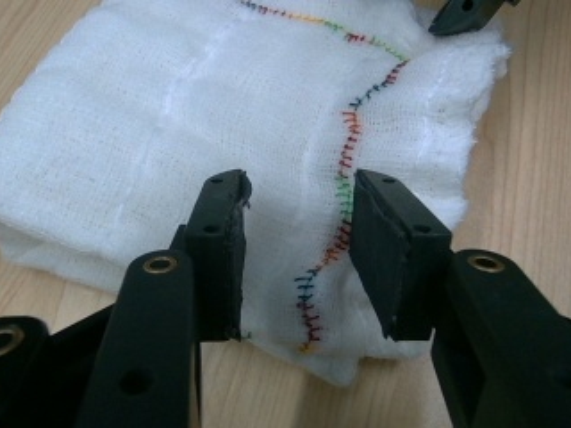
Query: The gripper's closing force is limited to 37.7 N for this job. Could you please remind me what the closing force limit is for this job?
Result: The closing force limit is 37.7 N.
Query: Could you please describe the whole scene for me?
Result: A folded white cloth with a line of multicoloured stitching lies on a light wood-grain surface. Two black gripper fingers reach in from the bottom of the view, and part of another black object shows at the top right.
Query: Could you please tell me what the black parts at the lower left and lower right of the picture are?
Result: Gripper fingers
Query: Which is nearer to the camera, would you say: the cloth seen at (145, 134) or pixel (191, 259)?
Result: pixel (191, 259)
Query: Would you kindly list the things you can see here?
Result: White cloth, coloured stitching, black gripper fingers, wood-grain surface, black object at the top right
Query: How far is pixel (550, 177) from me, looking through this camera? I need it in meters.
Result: 0.128
